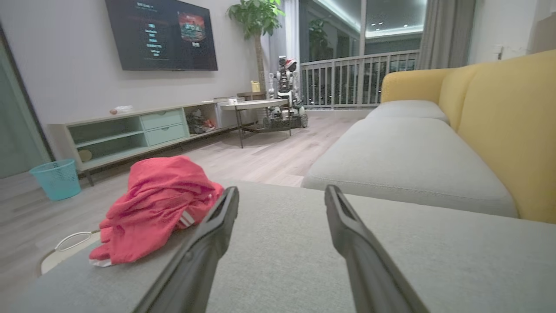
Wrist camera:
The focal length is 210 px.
In this image, is the spot at pixel (x=136, y=98) over 1 meter away from the camera? (yes/no)
yes
In this image, is the wall screen at (x=161, y=32) over 4 meters away from the camera? (yes/no)
no
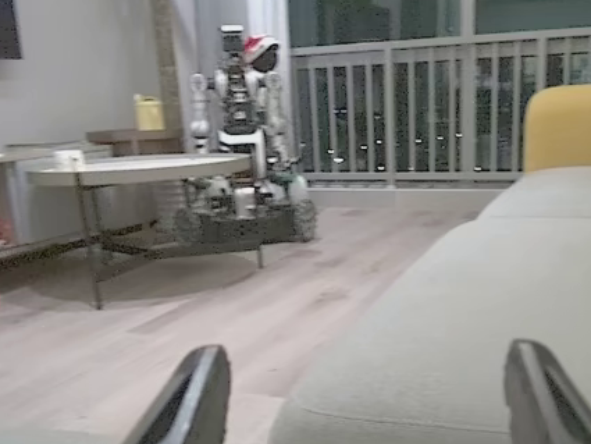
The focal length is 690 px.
In this image, is the spot at pixel (x=42, y=164) over 1 meter away from the camera? (yes/no)
yes
In this image, is the spot at pixel (x=370, y=77) over 2 meters away from the camera? (yes/no)
yes
